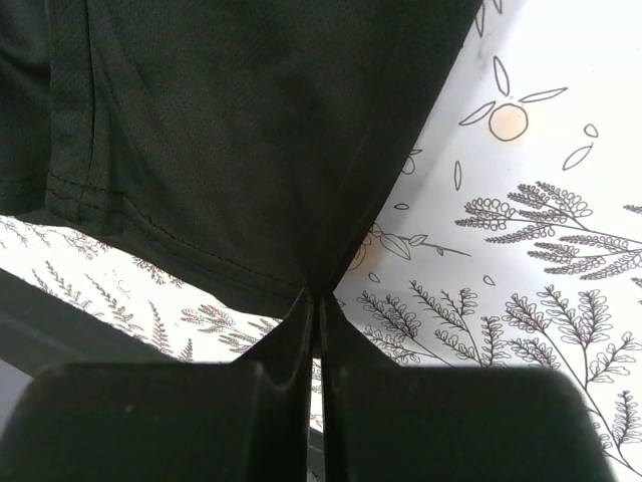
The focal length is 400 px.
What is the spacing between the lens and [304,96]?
0.11 meters

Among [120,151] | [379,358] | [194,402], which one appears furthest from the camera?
[120,151]

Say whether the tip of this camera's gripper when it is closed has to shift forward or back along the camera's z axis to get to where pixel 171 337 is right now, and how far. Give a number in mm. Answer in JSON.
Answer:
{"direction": "forward", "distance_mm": 59}

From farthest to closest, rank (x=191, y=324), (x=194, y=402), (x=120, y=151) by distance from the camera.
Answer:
(x=191, y=324)
(x=120, y=151)
(x=194, y=402)

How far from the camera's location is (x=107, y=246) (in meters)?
0.19

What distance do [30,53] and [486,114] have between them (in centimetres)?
14.9

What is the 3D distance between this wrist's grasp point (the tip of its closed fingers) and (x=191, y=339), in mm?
89

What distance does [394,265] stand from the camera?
0.13 metres

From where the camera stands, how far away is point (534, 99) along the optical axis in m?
0.09

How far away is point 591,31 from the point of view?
0.08 m

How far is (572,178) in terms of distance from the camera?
0.10 m

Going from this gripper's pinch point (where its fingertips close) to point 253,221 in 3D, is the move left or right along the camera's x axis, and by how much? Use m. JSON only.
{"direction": "left", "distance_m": 0.022}

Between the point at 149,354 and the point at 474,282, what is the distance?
186 millimetres

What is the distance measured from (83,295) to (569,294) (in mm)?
233

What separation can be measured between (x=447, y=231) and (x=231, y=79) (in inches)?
3.07

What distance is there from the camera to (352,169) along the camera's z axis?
11.4cm

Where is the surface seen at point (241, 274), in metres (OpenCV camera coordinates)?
(-0.031, 0.011, 0.151)

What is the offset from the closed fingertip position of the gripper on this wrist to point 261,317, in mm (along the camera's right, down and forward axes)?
(-25, 12, 23)

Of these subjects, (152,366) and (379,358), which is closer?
(152,366)

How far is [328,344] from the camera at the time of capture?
91mm

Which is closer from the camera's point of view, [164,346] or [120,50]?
[120,50]

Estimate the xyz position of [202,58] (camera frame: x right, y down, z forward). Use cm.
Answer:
(-3.4, -5.4, 11.2)

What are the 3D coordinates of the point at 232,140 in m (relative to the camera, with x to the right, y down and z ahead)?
(-0.028, -0.033, 0.123)

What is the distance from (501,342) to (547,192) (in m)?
0.06

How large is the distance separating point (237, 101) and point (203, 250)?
0.06m

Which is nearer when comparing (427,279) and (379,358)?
(379,358)

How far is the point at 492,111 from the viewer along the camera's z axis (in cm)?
9.9
